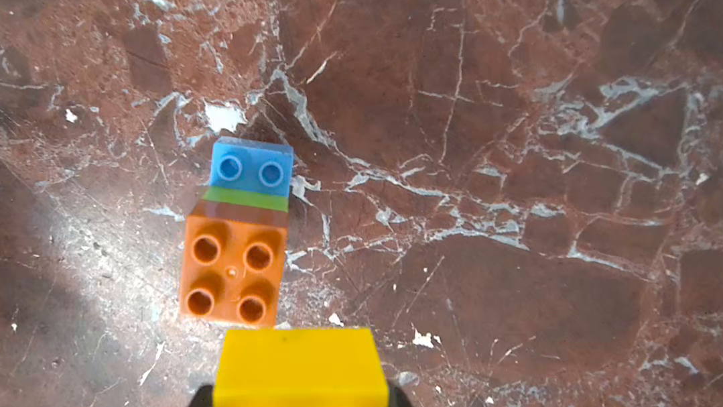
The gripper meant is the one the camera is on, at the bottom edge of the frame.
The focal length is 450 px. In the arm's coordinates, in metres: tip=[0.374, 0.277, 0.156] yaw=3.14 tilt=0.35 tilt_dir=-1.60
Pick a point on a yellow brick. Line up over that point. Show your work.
Yellow brick: pixel (299, 393)
Going straight down, the gripper lands at: (299, 404)
Offset right in the image ≈ 0.000 m
Offset up in the image ≈ 0.011 m
Image right, in the arm's axes = (cos(yaw), sin(yaw)) = (cos(3.14), sin(3.14)) = (-1.000, 0.002)
Image up, in the arm's axes = (-sin(yaw), cos(yaw)) = (-0.002, -1.000)
Move = offset right * image right + offset up * image up = 0.000 * (-1.000, 0.002) + 0.011 * (-0.002, -1.000) = (0.000, -0.011) m
New position = tip + move = (0.374, 0.277) + (0.000, -0.011) = (0.374, 0.266) m
Distance to move = sqrt(0.000^2 + (-0.011)^2) = 0.011 m
Lined up already (within 0.02 m)? 0.011 < 0.02, so yes
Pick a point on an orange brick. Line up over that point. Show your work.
Orange brick: pixel (232, 262)
Going straight down, the gripper lands at: (299, 404)
Offset right in the image ≈ -0.021 m
Offset up in the image ≈ 0.012 m
Image right, in the arm's axes = (cos(yaw), sin(yaw)) = (cos(3.14), sin(3.14)) = (-1.000, 0.002)
Image up, in the arm's axes = (-sin(yaw), cos(yaw)) = (-0.002, -1.000)
Move = offset right * image right + offset up * image up = -0.021 * (-1.000, 0.002) + 0.012 * (-0.002, -1.000) = (0.021, -0.012) m
New position = tip + move = (0.374, 0.277) + (0.021, -0.012) = (0.395, 0.265) m
Distance to move = sqrt(0.021^2 + (-0.012)^2) = 0.024 m
Lined up already (within 0.02 m)? 0.024 >= 0.02, so no
